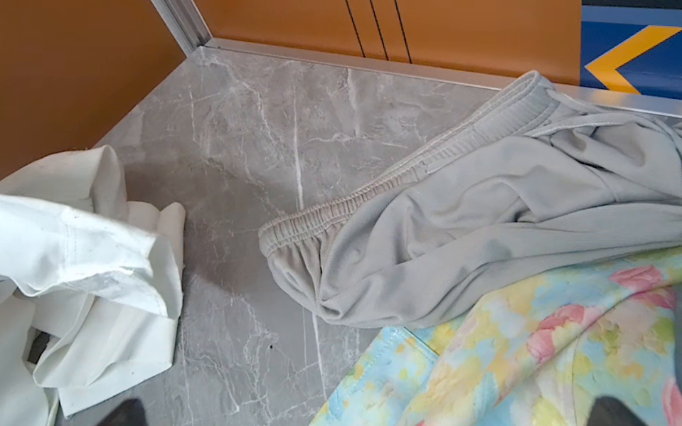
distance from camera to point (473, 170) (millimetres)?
about 385 millimetres
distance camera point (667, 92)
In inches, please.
about 16.6 inches
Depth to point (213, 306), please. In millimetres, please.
about 439 millimetres
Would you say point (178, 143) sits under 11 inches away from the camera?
no
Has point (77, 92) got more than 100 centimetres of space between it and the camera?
no
